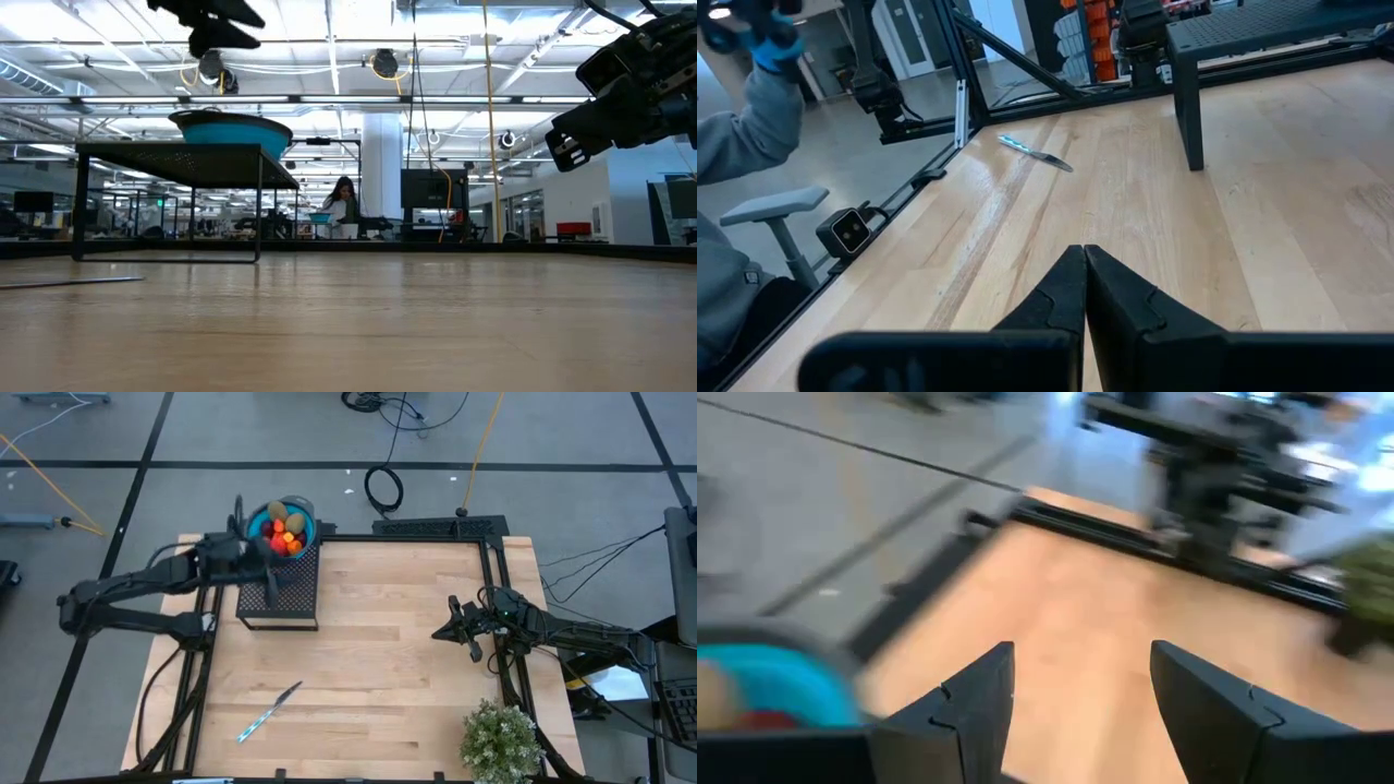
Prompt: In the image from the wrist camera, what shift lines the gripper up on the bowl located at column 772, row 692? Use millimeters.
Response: 179 mm left, then 75 mm down.

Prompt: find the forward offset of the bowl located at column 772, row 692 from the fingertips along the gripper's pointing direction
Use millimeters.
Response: 82 mm.

